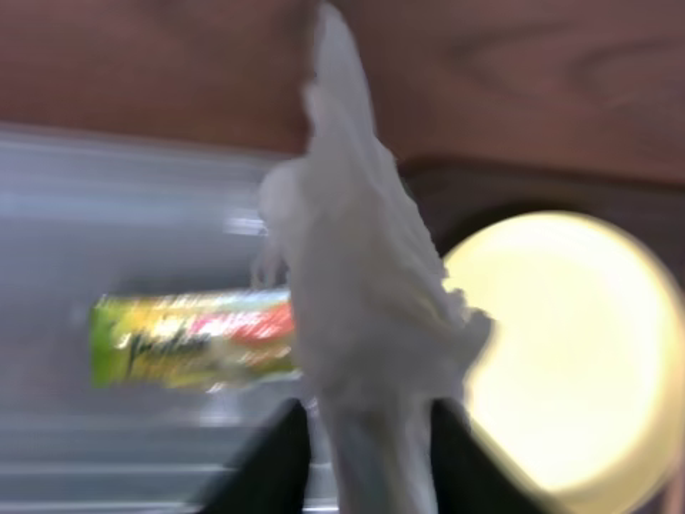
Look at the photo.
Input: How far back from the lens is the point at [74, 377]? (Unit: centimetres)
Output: about 26.0 cm
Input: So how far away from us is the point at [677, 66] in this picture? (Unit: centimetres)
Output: about 32.8 cm
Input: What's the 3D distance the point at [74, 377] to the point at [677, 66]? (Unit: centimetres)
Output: about 45.0 cm
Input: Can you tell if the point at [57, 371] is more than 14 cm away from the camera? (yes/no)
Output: yes
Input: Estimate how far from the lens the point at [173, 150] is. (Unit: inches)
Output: about 11.2 in
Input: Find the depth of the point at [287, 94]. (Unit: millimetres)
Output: about 296 mm
